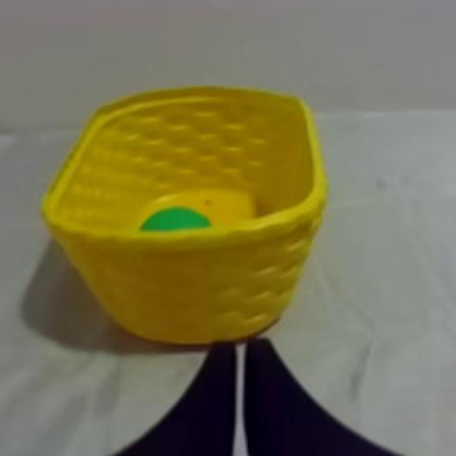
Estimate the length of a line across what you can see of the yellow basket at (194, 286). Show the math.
True size ≈ 17.6 cm
Edge pixels: (44, 216), (320, 216)
Apparent size = 320 − 44 = 276 px
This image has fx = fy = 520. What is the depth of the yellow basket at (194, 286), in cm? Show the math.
Depth = focal length × true size ÷ apparent size = 520 × 17.6 ÷ 276 = 33.2 cm
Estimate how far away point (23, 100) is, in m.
0.665
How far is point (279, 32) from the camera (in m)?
0.623
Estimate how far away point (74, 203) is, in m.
0.384
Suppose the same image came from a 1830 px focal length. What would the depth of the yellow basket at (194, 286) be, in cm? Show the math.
Depth = focal length × true size ÷ apparent size = 1830 × 17.6 ÷ 276 = 116.7 cm
